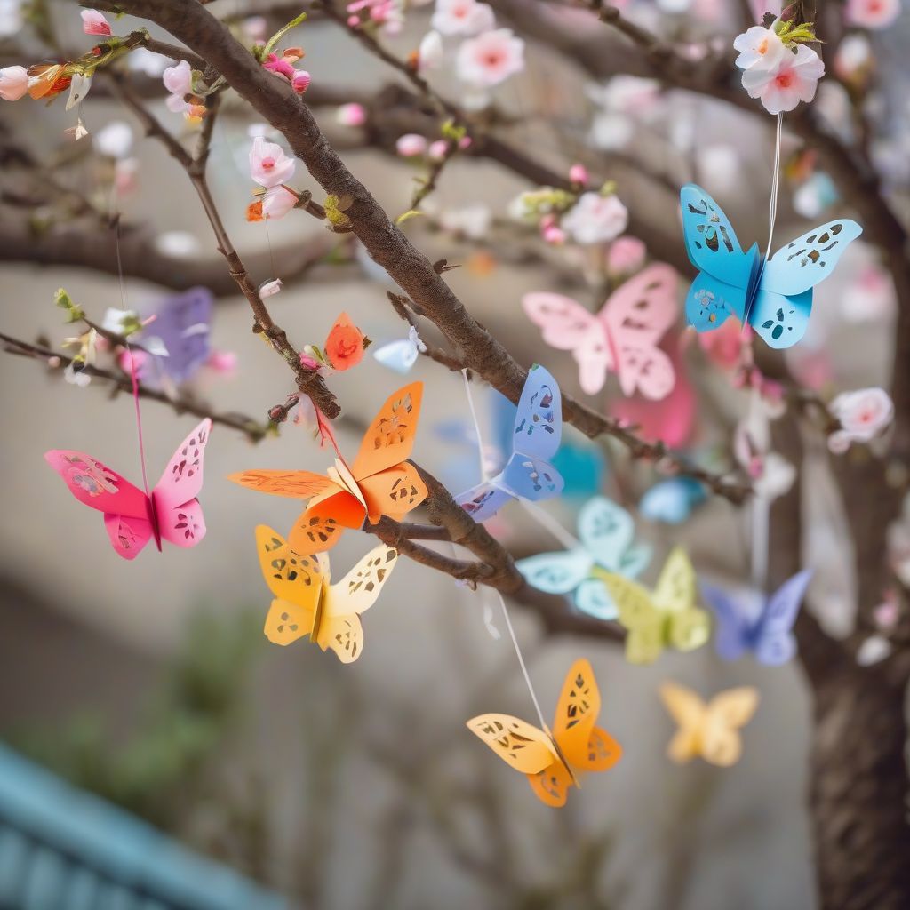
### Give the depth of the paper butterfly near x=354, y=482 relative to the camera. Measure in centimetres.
~72.1 cm.

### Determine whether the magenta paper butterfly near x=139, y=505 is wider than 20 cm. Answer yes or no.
No.

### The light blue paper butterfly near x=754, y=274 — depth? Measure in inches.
~30.4 in.

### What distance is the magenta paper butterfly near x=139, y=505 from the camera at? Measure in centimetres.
~78.7 cm.

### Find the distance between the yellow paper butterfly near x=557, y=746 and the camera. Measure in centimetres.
~81.1 cm.

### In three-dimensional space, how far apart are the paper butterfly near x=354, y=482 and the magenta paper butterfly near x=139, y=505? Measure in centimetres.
~14.5 cm.

